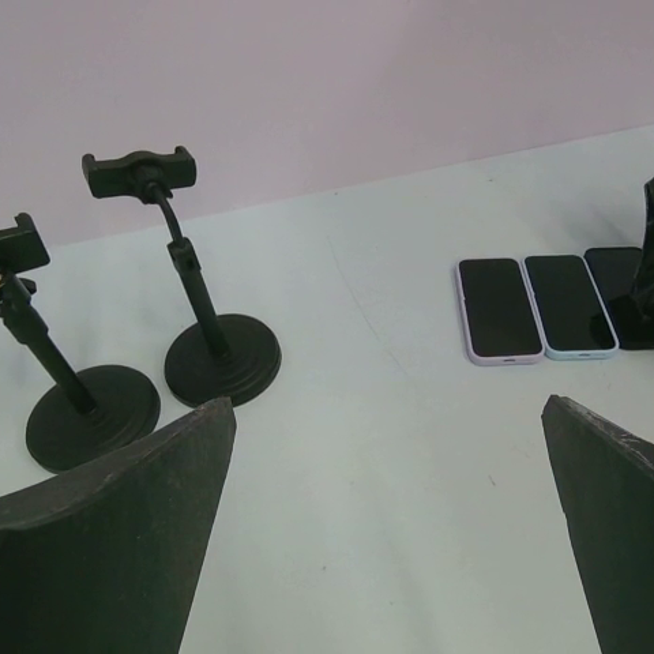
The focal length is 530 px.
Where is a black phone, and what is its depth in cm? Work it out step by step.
Position in the image: (502, 333)
Opposite edges: (463, 316), (531, 306)
Apparent size = √((531 − 463)² + (316 − 306)²) = 69 px
Actual size ≈ 7.6 cm
Depth = focal length × actual size ÷ apparent size = 530 × 7.6 ÷ 69 = 58.4 cm
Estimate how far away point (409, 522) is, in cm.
42.5
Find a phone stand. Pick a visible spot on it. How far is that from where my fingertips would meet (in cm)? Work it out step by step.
Where the fingertips would meet: at (389, 394), depth ≈ 14.9 cm
Phone stand: at (225, 354), depth ≈ 51.4 cm
Forward = object depth − fingertip depth = 51.4 − 14.9 = 36.5 cm
Right of the fingertips ≈ -16.3 cm
Down from the fingertips ≈ 0.5 cm
Distance = √(forward² + right² + down²) = √(36.5² + (-16.3)² + 0.5²) = 40.0 cm
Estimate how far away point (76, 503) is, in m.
0.08
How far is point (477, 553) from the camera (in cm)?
40.9
